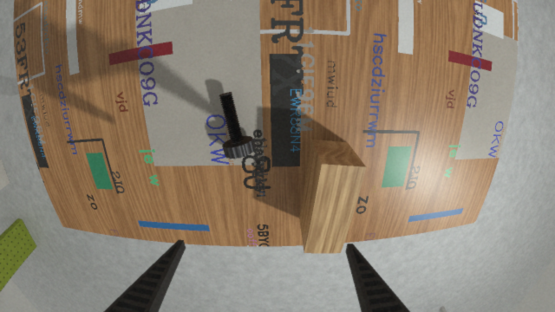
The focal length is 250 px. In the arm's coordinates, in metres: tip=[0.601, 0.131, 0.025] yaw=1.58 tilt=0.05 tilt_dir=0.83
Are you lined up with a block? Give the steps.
Block: at (329, 195)
Going straight down, the gripper lands at: (267, 172)
Gap right in the picture ≈ 0.043 m
Gap up in the picture ≈ 0.006 m, ignoring height (the point only appears below the landing spot because of the viewpoint)
Picture right, in the arm's axes = (cos(yaw), sin(yaw)) = (cos(1.58), sin(1.58)) = (-0.009, 1.000)
Picture up, in the arm's axes = (-sin(yaw), cos(yaw)) = (-1.000, -0.009)
Move = gap right · picture right + gap up · picture up = 0.043 · (-0.009, 1.000) + 0.006 · (-1.000, -0.009) = (-0.006, 0.043) m
Goal = tip + move = (0.601, 0.131) + (-0.006, 0.043) = (0.595, 0.174) m
Length of the move = √((-0.006)² + 0.043²) = 0.043 m
Lined up (within 0.02 m)? 0.043 ≥ 0.02, so no
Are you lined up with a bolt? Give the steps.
Bolt: at (237, 142)
Going straight down, the gripper lands at: (267, 172)
Gap right in the picture ≈ -0.022 m
Gap up in the picture ≈ 0.033 m
Picture right, in the arm's axes = (cos(yaw), sin(yaw)) = (cos(1.58), sin(1.58)) = (-0.009, 1.000)
Picture up, in the arm's axes = (-sin(yaw), cos(yaw)) = (-1.000, -0.009)
Move = gap right · picture right + gap up · picture up = -0.022 · (-0.009, 1.000) + 0.033 · (-1.000, -0.009) = (-0.033, -0.022) m
Goal = tip + move = (0.601, 0.131) + (-0.033, -0.022) = (0.568, 0.109) m
Length of the move = √((-0.033)² + (-0.022)²) = 0.040 m
Lined up (within 0.02 m)? 0.040 ≥ 0.02, so no
